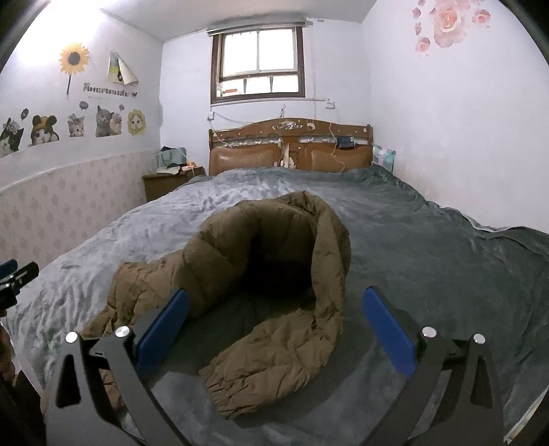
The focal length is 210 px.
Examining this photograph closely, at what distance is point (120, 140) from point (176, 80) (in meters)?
1.037

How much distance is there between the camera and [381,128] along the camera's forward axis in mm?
1769

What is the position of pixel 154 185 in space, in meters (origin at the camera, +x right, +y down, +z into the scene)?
(-1.360, -0.447, 2.048)

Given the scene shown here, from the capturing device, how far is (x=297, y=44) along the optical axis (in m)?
1.679

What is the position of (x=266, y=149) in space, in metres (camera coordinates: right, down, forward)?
(-0.114, -0.799, 2.130)

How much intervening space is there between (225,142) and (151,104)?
42.51 inches

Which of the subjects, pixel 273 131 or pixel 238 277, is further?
pixel 273 131

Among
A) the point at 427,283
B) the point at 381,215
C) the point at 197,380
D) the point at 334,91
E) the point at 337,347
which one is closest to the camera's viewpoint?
the point at 197,380

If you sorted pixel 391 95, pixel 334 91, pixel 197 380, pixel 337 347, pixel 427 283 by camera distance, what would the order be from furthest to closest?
pixel 334 91, pixel 391 95, pixel 427 283, pixel 337 347, pixel 197 380

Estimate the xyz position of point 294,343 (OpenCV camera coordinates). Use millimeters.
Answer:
(26, 178, 287)

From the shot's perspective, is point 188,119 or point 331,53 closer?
point 331,53

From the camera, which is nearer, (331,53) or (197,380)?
(197,380)

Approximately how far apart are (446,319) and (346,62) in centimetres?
246.1

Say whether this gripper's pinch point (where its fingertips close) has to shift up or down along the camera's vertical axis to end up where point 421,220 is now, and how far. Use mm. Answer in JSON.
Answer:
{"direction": "up", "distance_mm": 61}

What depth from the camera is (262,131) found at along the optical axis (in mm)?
2131

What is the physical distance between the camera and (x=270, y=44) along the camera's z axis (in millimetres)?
1774

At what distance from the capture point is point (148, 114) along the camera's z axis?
6.142ft

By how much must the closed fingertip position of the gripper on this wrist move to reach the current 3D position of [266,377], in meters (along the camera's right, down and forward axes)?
(-0.015, 0.157, 0.092)

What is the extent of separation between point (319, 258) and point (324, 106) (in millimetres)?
2178

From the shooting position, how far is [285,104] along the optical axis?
204.3cm

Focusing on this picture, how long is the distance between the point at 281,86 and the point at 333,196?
5.314 feet

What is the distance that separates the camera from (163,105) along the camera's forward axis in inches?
80.54

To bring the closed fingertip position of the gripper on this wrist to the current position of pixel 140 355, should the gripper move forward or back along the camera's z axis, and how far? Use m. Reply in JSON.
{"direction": "back", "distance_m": 0.071}

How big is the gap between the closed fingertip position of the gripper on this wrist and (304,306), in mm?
296

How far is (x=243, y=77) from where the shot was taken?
6.531 ft

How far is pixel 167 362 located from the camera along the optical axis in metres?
0.269

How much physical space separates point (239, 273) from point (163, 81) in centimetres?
276.5
